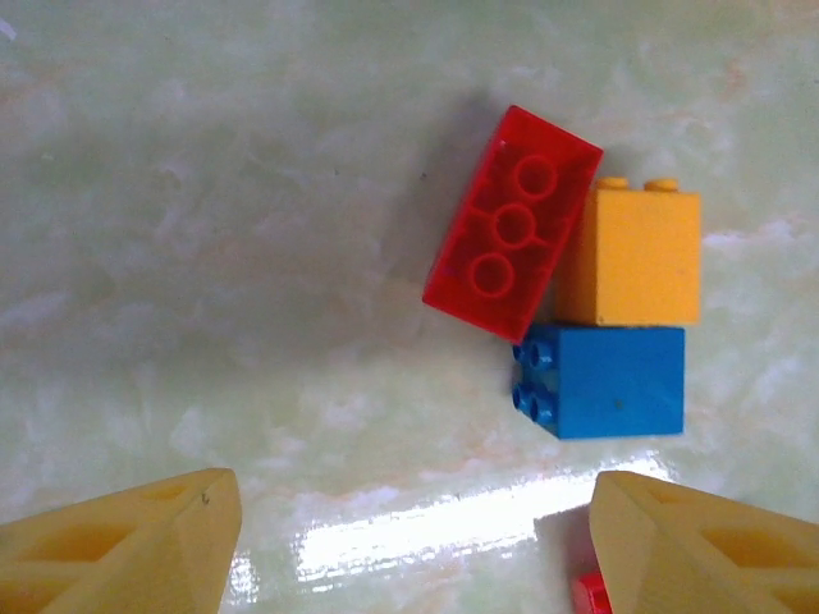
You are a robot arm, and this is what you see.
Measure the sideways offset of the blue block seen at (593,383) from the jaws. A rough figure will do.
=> Roughly 0.05 m to the right for the blue block seen at (593,383).
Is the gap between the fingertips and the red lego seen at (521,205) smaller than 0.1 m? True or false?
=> true
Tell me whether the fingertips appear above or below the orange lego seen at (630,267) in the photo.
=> In the photo, the fingertips are below the orange lego seen at (630,267).
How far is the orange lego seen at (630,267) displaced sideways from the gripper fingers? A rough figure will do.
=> It comes to 0.06 m to the right.
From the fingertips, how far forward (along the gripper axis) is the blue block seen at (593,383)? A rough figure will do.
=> Close to 0.05 m.
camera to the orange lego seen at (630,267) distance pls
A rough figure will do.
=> Maybe 0.14 m.
